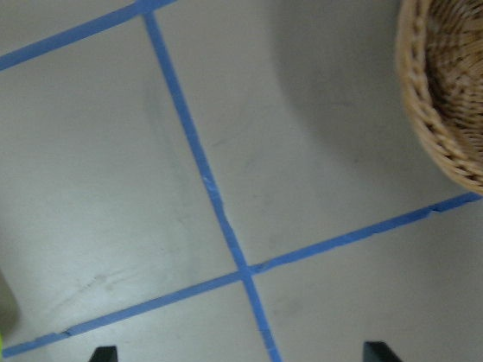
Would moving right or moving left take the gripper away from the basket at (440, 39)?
left
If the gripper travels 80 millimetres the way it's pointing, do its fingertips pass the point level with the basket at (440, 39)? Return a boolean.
false
